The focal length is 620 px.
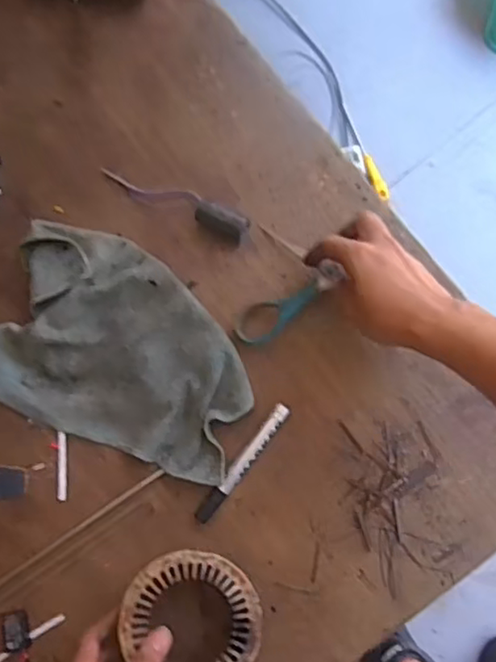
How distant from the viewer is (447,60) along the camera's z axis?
1381 mm

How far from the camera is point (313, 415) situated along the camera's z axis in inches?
23.33

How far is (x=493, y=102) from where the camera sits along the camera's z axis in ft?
4.45

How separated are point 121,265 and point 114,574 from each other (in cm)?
30.4

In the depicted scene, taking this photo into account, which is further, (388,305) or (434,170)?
(434,170)

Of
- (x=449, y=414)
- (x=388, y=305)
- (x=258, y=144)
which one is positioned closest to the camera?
(x=388, y=305)

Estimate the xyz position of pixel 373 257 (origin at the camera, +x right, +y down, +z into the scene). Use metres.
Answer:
(0.099, -0.055, 0.501)

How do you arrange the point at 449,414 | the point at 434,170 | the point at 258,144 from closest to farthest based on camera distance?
the point at 449,414
the point at 258,144
the point at 434,170

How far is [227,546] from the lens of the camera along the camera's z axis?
57.4 centimetres

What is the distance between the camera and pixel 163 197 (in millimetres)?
653

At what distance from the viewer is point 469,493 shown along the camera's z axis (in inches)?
22.40

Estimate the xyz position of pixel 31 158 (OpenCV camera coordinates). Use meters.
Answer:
(-0.226, -0.176, 0.674)

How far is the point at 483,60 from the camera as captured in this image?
1378mm

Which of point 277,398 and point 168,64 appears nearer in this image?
point 277,398

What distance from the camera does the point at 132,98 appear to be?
0.68 metres

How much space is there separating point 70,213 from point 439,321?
40.2 centimetres

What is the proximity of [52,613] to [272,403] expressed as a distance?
0.30 metres

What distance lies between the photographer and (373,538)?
0.57m

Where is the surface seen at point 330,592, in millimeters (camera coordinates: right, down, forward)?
(78, 248, 560)

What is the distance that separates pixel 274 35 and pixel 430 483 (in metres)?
1.13

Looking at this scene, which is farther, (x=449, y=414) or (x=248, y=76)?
(x=248, y=76)

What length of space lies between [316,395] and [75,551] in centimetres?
28.4

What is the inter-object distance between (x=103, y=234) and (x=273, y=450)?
0.27m
